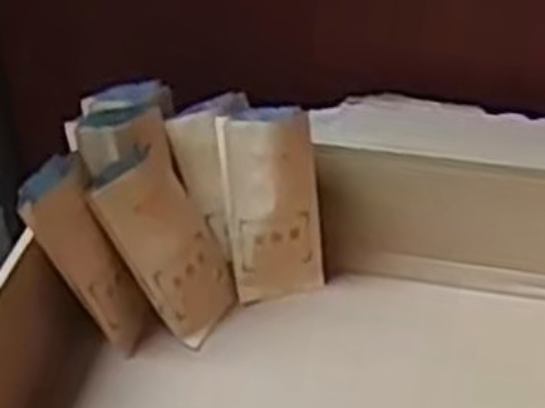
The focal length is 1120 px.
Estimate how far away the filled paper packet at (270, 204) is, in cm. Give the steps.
Edges: (261, 107), (283, 298)
True span ≈ 11.0 cm
Span in pixels = √((283 - 261)² + (298 - 107)²) = 192 px
Distance from the camera = focal length · true span / span in pixels = 1120 · 11.0 / 192 = 64.2 cm
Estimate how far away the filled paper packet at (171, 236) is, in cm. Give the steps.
Edges: (114, 169), (212, 329)
True span ≈ 10.5 cm
Span in pixels = √((212 - 114)² + (329 - 169)²) = 188 px
Distance from the camera = focal length · true span / span in pixels = 1120 · 10.5 / 188 = 62.6 cm
